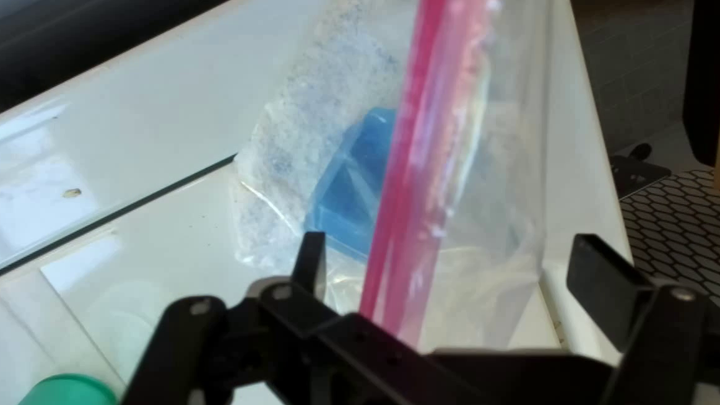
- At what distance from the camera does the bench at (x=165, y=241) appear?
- Close to 310 millimeters.
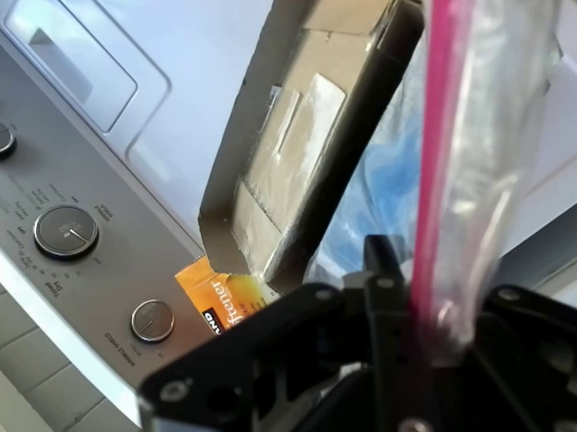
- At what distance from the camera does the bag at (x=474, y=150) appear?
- Close to 107 millimeters.
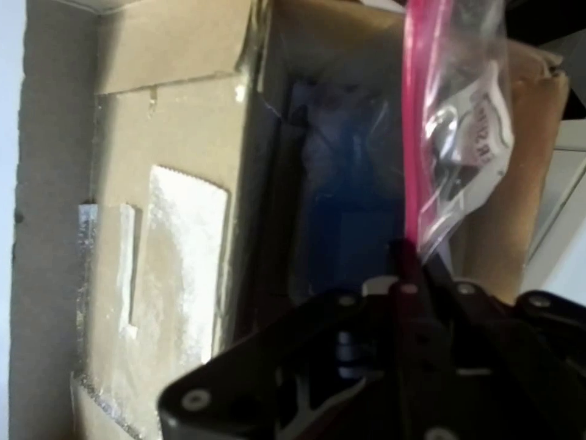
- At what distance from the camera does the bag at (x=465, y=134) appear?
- Close to 141 millimeters.
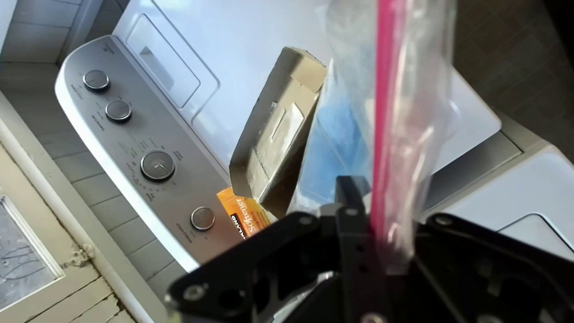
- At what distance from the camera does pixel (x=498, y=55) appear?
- Close to 1268 millimeters.
